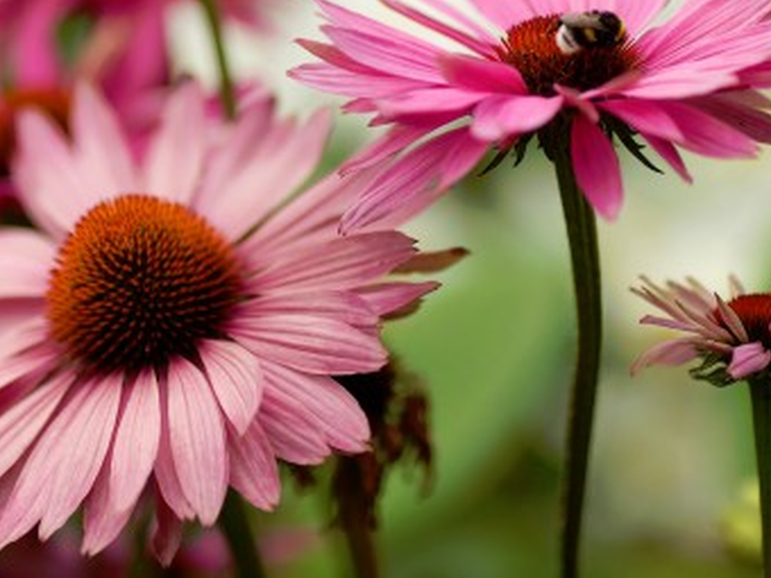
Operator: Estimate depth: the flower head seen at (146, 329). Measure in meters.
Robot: Depth: 0.433 m.
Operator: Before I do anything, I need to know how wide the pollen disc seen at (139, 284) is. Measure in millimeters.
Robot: It's about 33 mm across.
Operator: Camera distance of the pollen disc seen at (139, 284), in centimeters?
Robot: The pollen disc seen at (139, 284) sits about 44.1 cm away.
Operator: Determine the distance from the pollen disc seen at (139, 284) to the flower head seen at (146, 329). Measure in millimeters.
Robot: Estimated: 11 mm.
